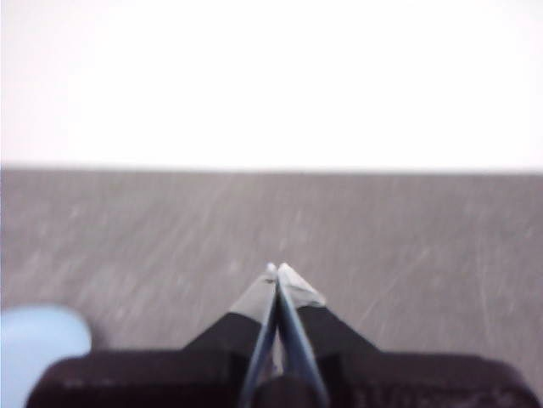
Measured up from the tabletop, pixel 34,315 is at 2 cm.
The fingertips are 25 cm off the tabletop.
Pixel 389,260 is 0 cm above the tabletop.
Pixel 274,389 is 27 cm above the tabletop.
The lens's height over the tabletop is 34 cm.
